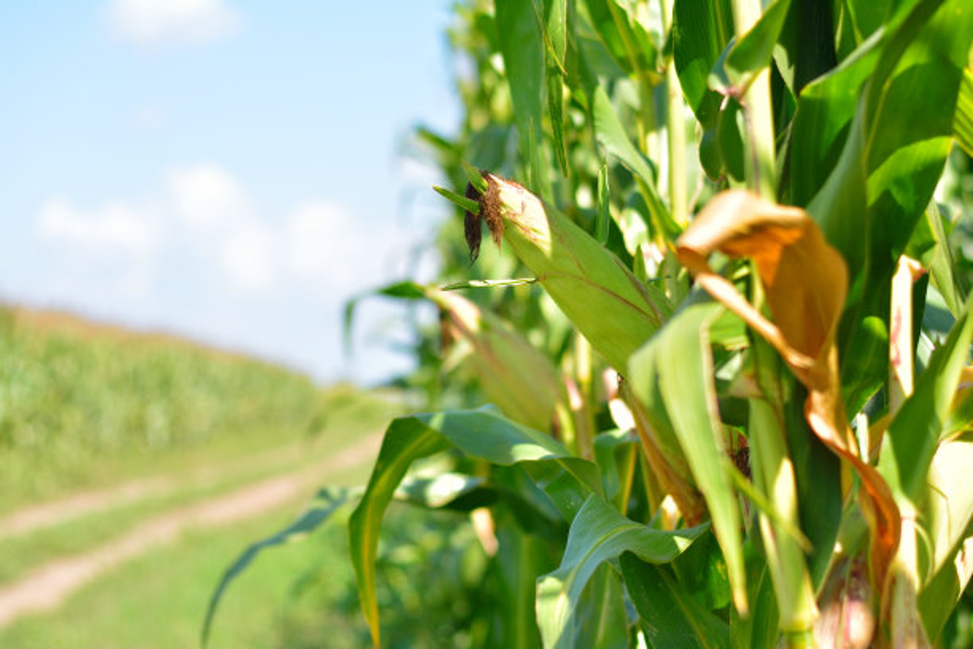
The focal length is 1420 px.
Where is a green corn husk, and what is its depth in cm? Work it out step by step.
Position in the image: (573, 271)
Endpoints: (484, 175), (647, 338)
Span in pixels = sqrt((647 - 484)^2 + (338 - 175)^2) = 231 px
Physical span ≈ 20.3 cm
Depth = focal length * physical span / span in pixels = 1420 * 20.3 / 231 = 124.8 cm
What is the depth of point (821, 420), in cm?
112.5
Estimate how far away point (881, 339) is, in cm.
120.1
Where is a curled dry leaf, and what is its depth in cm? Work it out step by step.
Position in the image: (794, 320)
Endpoints: (733, 190), (892, 555)
Span in pixels = sqrt((892 - 733)^2 + (555 - 190)^2) = 398 px
Physical span ≈ 30.5 cm
Depth = focal length * physical span / span in pixels = 1420 * 30.5 / 398 = 108.8 cm
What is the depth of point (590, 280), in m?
1.25
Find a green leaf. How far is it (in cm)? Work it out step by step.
Position in the image: (692, 415)
Endpoints: (670, 320), (743, 610)
Span in pixels = sqrt((743 - 670)^2 + (610 - 320)^2) = 299 px
Physical span ≈ 20.7 cm
Depth = focal length * physical span / span in pixels = 1420 * 20.7 / 299 = 98.3 cm
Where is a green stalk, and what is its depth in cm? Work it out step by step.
Position in the image: (775, 530)
Endpoints: (759, 400), (800, 645)
Span in pixels = sqrt((800 - 759)^2 + (645 - 400)^2) = 248 px
Physical span ≈ 19.7 cm
Depth = focal length * physical span / span in pixels = 1420 * 19.7 / 248 = 112.8 cm
